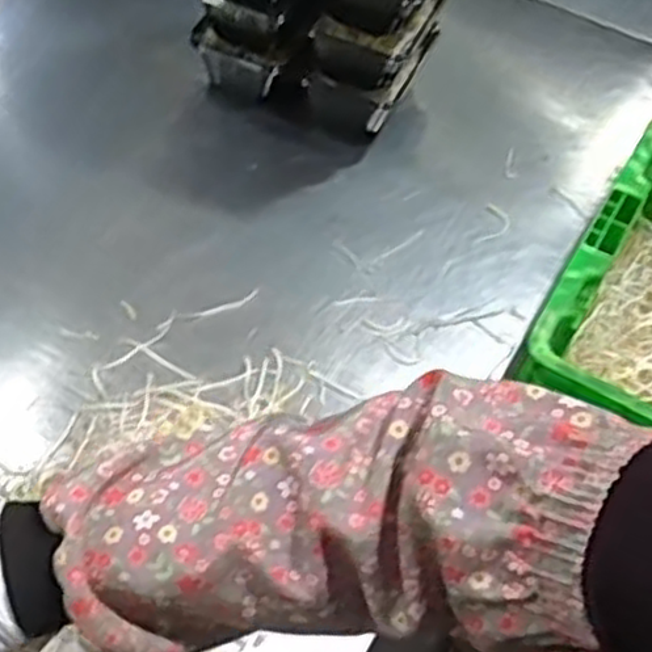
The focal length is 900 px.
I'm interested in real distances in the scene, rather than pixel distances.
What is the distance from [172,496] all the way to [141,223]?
0.56 meters

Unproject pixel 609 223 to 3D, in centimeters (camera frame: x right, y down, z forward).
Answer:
(26.8, -9.8, 90.2)

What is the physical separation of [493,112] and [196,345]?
86.1cm

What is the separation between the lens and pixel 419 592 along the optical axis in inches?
15.83

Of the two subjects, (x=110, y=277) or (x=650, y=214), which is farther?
(x=650, y=214)

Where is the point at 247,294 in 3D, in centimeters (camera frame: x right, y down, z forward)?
(-7.6, -3.0, 86.3)

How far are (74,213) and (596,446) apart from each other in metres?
0.68

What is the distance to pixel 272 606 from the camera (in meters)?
0.42

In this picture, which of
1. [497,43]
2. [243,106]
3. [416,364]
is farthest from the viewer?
[497,43]

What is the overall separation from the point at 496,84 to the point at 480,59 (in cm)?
5.0

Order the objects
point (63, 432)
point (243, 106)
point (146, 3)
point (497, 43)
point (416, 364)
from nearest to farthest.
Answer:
point (63, 432), point (416, 364), point (243, 106), point (146, 3), point (497, 43)

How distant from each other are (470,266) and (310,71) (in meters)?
0.27

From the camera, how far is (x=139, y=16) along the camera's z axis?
121.4 cm

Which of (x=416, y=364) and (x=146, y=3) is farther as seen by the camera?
(x=146, y=3)

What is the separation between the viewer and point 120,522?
0.41 metres

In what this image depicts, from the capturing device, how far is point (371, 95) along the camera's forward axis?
98.2 centimetres

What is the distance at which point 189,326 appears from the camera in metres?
0.83

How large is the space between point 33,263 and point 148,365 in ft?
0.57

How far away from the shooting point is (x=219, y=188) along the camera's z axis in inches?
38.80

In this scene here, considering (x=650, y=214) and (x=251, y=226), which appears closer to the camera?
(x=251, y=226)

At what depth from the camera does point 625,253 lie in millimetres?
1059

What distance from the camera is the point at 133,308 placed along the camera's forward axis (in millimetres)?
845

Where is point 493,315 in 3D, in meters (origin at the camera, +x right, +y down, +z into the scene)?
(0.162, -0.010, 0.908)
